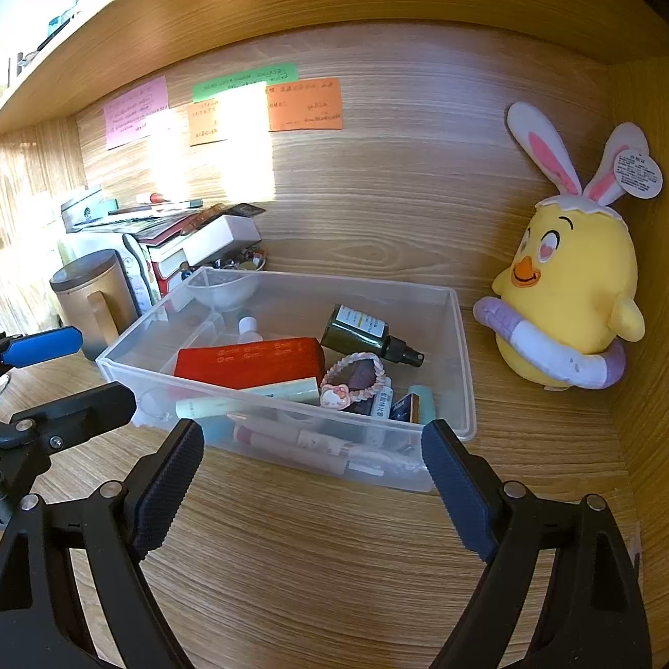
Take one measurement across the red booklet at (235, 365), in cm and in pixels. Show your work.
True size ≈ 13.0 cm
Edges: (174, 372), (324, 357)
Size in pixels = √((324 − 174)² + (372 − 357)²) = 151 px
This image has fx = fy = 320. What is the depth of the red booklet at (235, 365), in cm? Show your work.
Depth = focal length × true size ÷ size in pixels = 320 × 13.0 ÷ 151 = 27.5 cm
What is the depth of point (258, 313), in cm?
33.3
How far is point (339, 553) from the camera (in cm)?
16.0
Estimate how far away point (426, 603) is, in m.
0.13
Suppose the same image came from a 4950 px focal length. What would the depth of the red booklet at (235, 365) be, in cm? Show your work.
Depth = focal length × true size ÷ size in pixels = 4950 × 13.0 ÷ 151 = 426.2 cm
